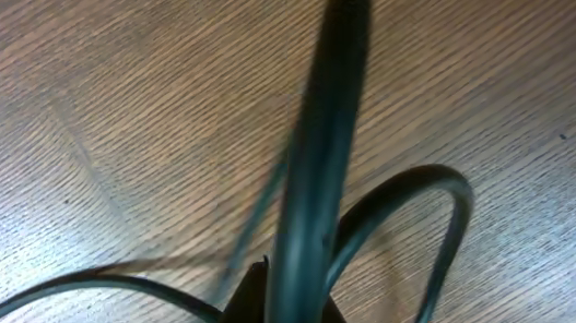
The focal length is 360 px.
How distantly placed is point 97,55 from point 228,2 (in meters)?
0.062

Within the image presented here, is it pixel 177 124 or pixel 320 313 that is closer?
pixel 320 313

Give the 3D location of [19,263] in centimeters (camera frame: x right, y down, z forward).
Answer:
(-11.9, 4.5, 15.6)

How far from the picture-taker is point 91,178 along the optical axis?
15.5 centimetres

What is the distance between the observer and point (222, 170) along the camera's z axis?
157mm

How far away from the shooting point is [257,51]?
0.504 ft

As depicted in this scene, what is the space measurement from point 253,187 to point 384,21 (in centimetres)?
9.4

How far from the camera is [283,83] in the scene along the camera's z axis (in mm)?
155

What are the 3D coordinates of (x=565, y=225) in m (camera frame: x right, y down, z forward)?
(0.127, 0.029, 0.163)

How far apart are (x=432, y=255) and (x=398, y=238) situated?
0.018 metres

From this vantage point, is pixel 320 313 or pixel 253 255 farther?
pixel 253 255

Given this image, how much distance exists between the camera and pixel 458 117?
6.25 inches

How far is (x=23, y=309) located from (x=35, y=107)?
0.296 ft

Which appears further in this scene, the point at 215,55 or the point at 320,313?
the point at 215,55

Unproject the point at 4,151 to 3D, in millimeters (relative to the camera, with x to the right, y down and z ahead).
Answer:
(-124, -5, 153)

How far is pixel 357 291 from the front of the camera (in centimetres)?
16.2

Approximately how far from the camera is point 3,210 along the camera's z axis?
154 mm

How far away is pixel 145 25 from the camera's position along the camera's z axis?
15.1 cm

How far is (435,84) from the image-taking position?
157 mm

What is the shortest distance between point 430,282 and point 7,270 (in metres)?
0.190

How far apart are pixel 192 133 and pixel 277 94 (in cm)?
4.1
